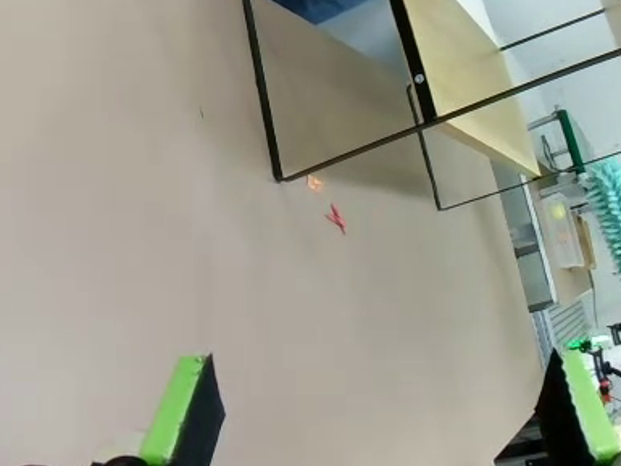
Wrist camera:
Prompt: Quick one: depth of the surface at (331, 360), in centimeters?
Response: Close to 52.0 centimeters.

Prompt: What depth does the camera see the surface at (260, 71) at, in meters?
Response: Looks like 0.544 meters.

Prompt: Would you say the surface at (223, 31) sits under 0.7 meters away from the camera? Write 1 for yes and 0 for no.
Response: 1

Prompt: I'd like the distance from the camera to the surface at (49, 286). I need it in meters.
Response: The camera is 0.309 meters from the surface at (49, 286).

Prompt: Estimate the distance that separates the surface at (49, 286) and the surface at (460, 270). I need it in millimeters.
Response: Around 668 millimeters, point to point.

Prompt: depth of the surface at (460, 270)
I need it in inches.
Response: Roughly 33.9 inches from the viewpoint.

